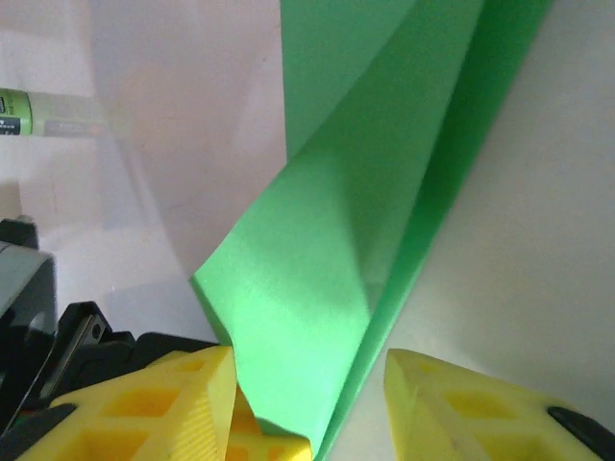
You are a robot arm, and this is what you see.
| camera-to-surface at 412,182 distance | 99 mm |
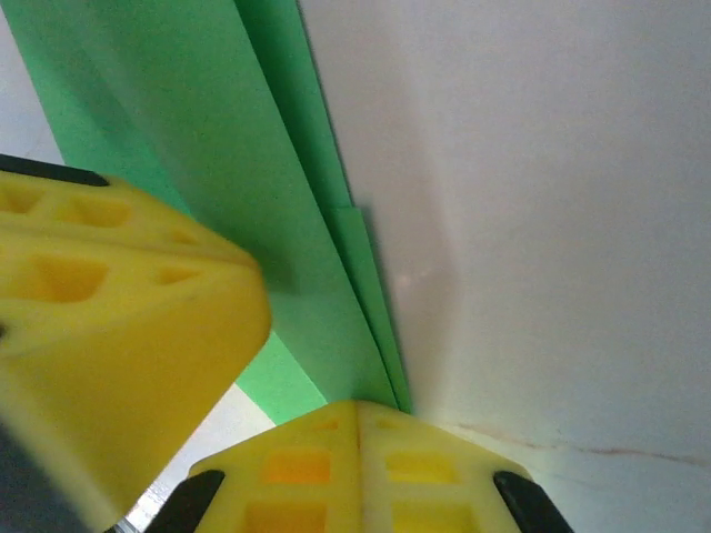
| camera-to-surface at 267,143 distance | 69 mm |
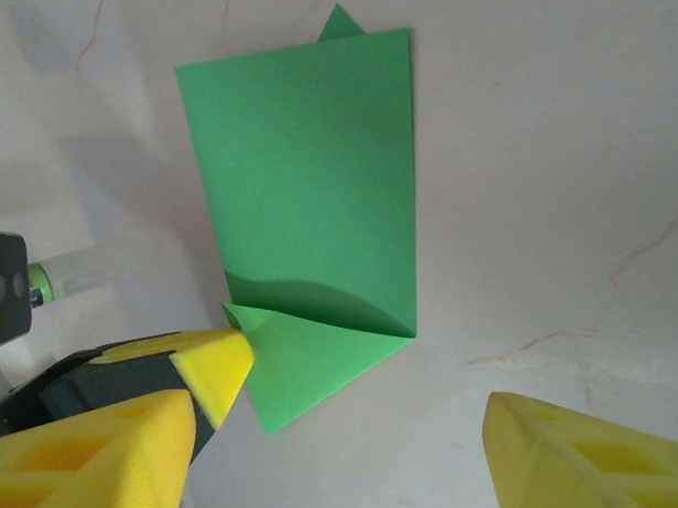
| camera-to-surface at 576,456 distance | 65 mm |
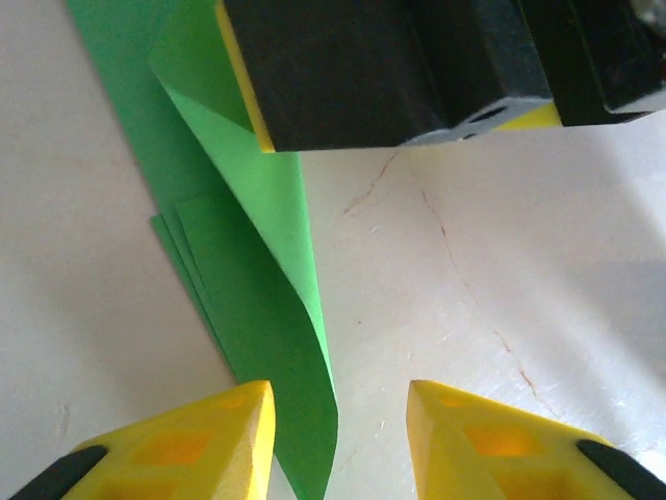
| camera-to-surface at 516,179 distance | 186 mm |
